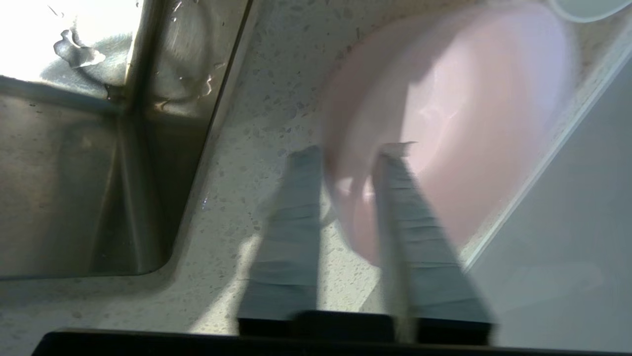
> What depth would a depth sensor at the camera report for the surface at (x=311, y=111) (inches)? Format: JSON
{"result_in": 6.6}
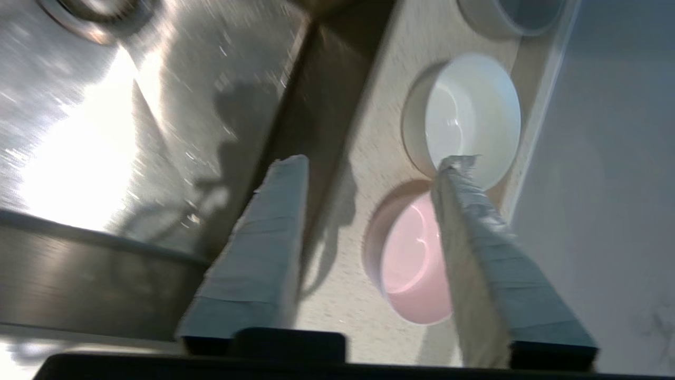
> What depth would a depth sensor at the camera report for the surface at (x=100, y=240) (inches)? Format: JSON
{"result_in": 15.7}
